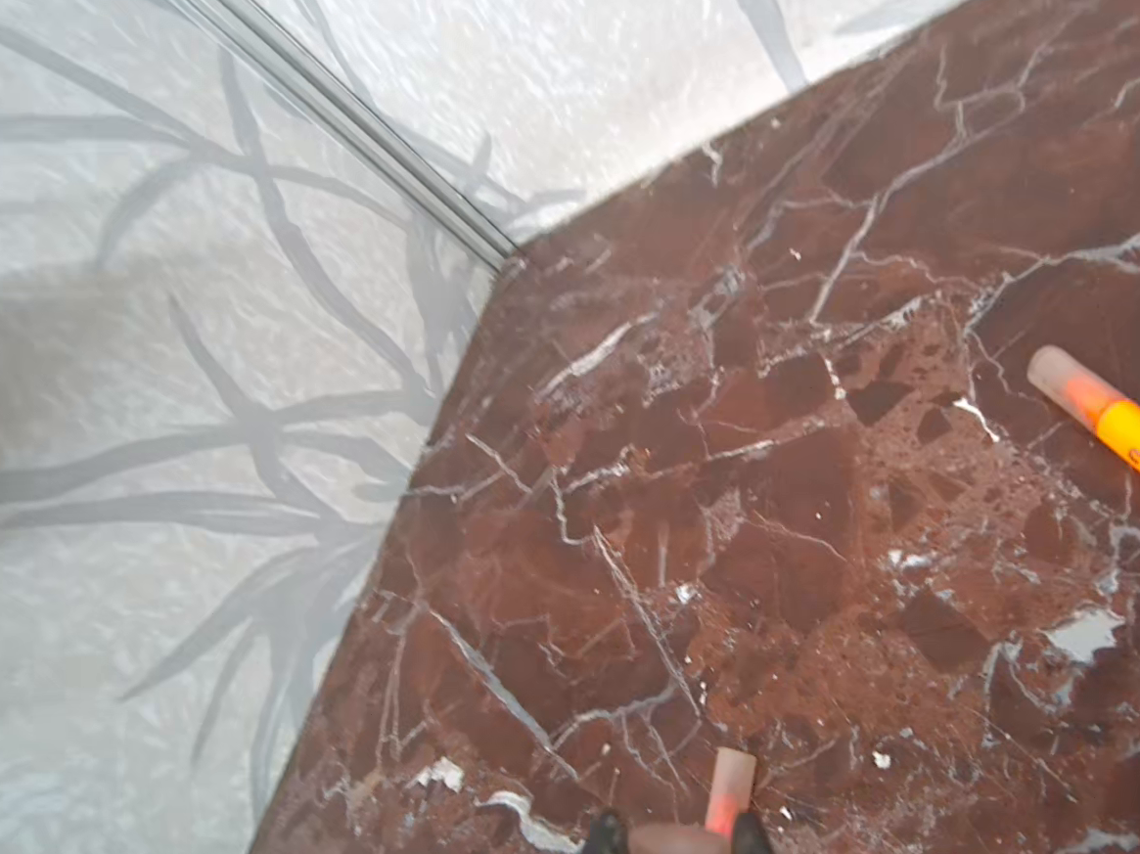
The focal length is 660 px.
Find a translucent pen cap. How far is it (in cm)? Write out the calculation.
Pixel: (1060, 377)
Endpoints: (1032, 355), (1104, 410)
Apparent size = √((1104 − 1032)² + (410 − 355)²) = 91 px
Actual size ≈ 3.2 cm
Depth = focal length × actual size / apparent size = 660 × 3.2 / 91 = 23.2 cm
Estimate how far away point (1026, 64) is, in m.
0.347
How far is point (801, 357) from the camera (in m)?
0.355
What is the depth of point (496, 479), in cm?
51.1
